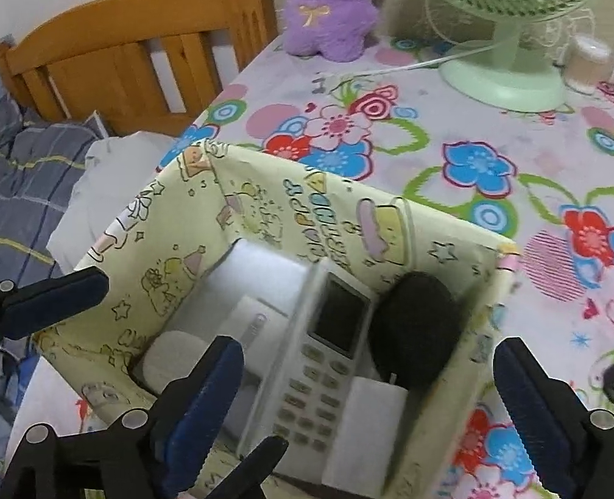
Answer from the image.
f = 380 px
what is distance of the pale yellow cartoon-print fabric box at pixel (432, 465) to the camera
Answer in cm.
about 10.5 cm
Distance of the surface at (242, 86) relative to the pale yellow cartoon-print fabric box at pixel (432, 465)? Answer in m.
about 0.464 m
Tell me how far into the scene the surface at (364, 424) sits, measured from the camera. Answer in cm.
about 15.7 cm
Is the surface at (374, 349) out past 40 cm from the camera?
no
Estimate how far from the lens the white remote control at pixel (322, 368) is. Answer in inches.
about 7.5 in
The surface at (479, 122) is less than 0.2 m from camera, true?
no
